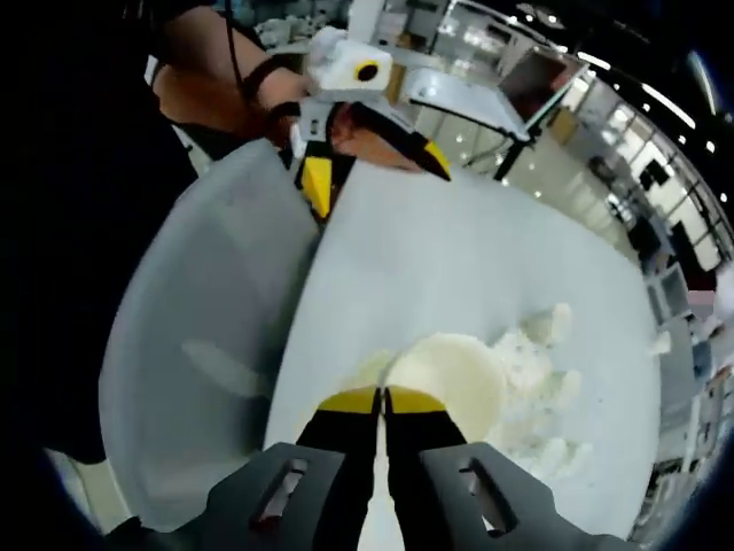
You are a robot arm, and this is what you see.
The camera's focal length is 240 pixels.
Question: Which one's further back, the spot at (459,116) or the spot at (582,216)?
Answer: spot at (582,216)

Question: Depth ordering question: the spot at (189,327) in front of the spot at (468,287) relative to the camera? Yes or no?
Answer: yes

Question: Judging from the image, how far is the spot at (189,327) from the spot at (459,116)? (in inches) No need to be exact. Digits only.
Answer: 21

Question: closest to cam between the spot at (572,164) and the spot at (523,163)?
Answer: spot at (523,163)

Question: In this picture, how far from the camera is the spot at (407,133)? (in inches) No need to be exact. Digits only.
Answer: 9

